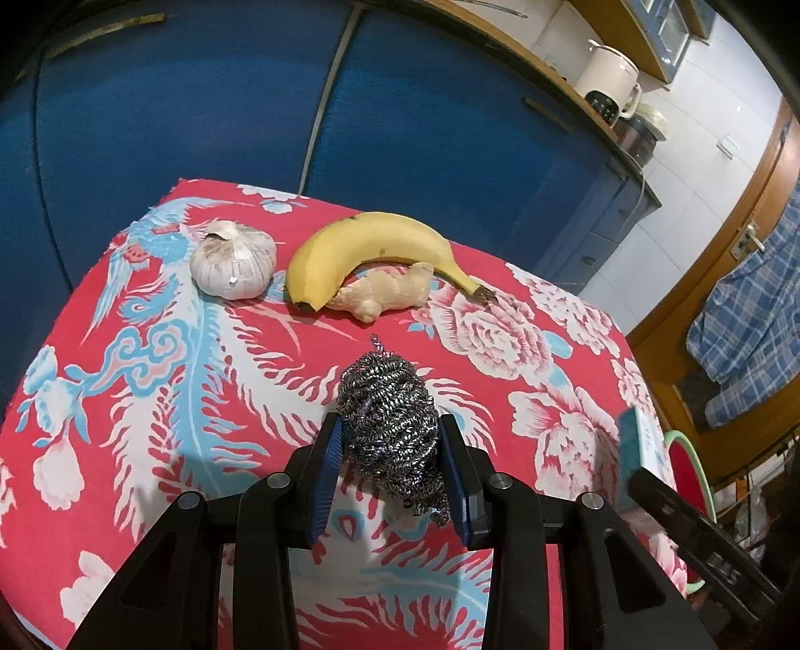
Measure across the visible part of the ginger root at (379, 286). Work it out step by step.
Actual size ≈ 2.6 cm
Endpoints: (374, 270), (387, 309)
Size in the image = sqrt((387 - 374)^2 + (309 - 270)^2) = 41 px
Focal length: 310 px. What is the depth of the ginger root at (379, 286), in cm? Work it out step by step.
Distance = focal length * actual size / size in the image = 310 * 2.6 / 41 = 19.7 cm
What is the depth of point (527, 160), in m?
0.469
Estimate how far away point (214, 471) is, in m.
0.110
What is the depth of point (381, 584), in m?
0.103
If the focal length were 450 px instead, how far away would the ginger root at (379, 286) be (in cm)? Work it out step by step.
Distance = focal length * actual size / size in the image = 450 * 2.6 / 41 = 28.5 cm
